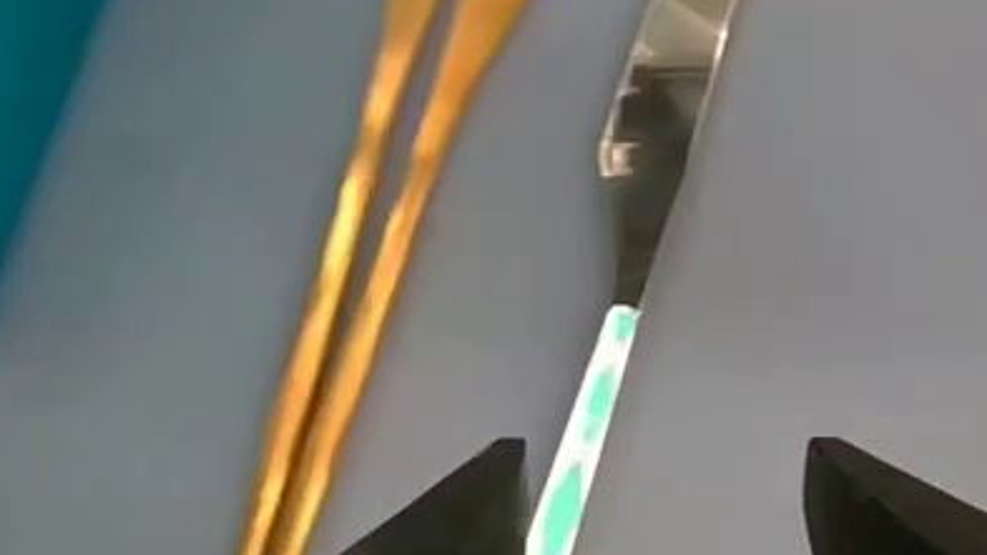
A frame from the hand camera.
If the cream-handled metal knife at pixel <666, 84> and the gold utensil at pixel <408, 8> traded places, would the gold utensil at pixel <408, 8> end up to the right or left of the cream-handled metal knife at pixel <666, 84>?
Right.
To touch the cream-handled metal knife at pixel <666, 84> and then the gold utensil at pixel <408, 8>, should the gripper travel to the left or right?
Left.
